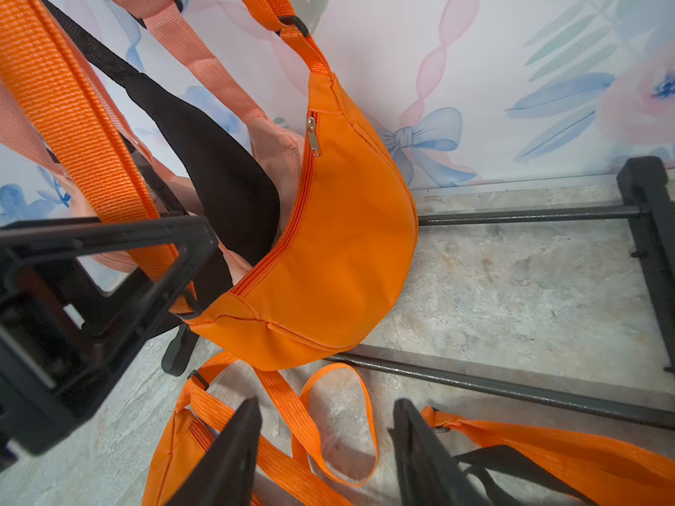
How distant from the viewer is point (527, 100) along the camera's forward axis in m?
0.319

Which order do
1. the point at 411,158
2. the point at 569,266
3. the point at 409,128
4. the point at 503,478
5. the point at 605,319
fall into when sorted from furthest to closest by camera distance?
1. the point at 411,158
2. the point at 409,128
3. the point at 569,266
4. the point at 605,319
5. the point at 503,478

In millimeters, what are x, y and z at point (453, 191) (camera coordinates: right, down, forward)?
(172, -85, 426)

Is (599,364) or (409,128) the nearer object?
(599,364)

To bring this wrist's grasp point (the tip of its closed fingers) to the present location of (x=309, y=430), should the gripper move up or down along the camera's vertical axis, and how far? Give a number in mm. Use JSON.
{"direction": "down", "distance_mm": 128}

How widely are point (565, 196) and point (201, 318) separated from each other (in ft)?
1.421

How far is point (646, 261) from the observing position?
0.940ft

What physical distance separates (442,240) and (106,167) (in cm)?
35.7

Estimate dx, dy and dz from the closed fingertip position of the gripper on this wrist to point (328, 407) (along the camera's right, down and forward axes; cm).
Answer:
(-1.0, 11.9, 23.8)

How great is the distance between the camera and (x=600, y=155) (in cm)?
34.7

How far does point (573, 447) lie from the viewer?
0.234 meters

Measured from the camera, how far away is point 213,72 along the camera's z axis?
24.6 cm

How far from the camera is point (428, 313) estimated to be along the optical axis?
0.347 m

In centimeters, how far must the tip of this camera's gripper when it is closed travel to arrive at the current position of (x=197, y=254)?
9.4

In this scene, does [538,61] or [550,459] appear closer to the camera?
[550,459]

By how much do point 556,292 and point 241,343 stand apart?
328 mm

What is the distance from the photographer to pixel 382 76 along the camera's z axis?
334 millimetres

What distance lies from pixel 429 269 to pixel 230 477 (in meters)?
0.339

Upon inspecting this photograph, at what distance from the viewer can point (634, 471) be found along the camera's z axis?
0.217 meters

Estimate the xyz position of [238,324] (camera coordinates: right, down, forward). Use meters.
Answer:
(-0.082, 0.056, 0.233)

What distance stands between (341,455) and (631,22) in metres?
0.465

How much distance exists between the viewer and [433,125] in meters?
0.369

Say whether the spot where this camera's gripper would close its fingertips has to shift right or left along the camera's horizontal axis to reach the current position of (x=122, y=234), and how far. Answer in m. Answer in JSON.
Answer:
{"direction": "left", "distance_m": 0.086}

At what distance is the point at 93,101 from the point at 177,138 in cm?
14.6

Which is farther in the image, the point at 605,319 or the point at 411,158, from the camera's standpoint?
the point at 411,158

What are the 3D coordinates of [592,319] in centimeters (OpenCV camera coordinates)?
(25.4, 6.2, 28.9)

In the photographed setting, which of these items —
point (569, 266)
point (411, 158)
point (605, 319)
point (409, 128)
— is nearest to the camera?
point (605, 319)
